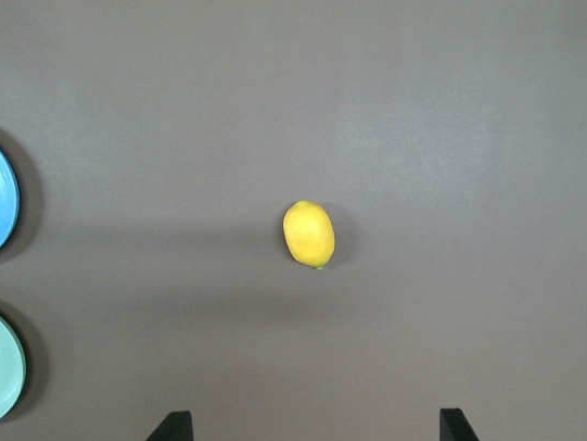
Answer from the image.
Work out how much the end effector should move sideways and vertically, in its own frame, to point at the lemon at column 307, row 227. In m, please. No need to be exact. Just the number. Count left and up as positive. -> (0.03, 0.06)
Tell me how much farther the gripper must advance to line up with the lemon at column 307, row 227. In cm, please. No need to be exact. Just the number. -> 36
